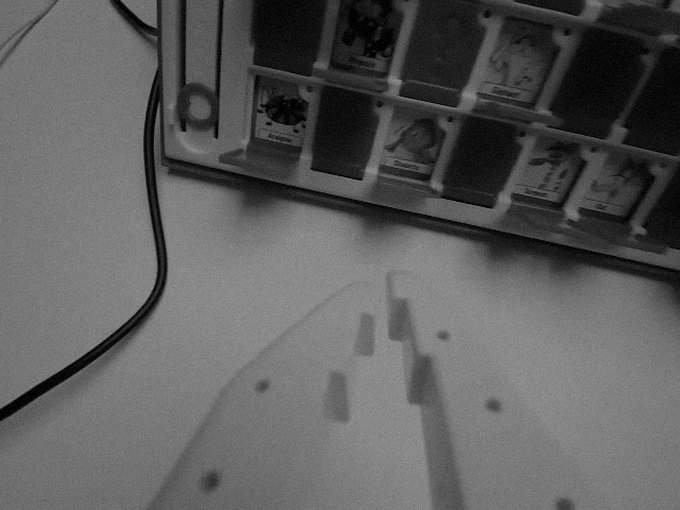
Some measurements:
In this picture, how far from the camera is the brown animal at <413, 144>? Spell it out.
Seventeen centimetres.
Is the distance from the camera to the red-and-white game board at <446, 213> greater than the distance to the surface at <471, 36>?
Yes.
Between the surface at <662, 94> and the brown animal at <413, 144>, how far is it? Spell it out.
Ten centimetres.
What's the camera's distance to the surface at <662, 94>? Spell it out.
Fourteen centimetres.
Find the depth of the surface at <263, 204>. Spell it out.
Nineteen centimetres.
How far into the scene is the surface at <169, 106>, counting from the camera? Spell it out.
Seventeen centimetres.
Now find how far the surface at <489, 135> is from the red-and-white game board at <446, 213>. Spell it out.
Four centimetres.
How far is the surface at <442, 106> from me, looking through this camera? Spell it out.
Fifteen centimetres.
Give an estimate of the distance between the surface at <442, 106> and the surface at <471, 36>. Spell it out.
Three centimetres.
